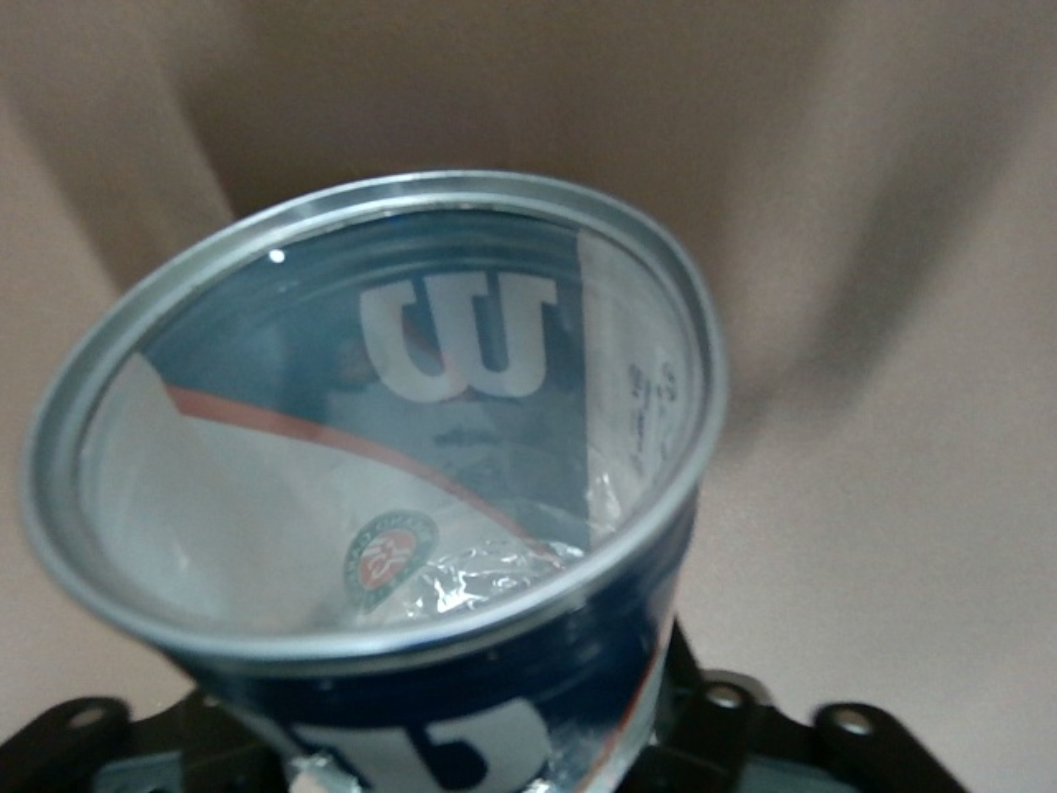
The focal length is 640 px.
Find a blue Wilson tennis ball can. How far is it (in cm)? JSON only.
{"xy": [372, 458], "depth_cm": 13.3}
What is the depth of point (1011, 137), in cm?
9.2
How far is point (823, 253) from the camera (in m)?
0.106
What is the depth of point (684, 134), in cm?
9.2
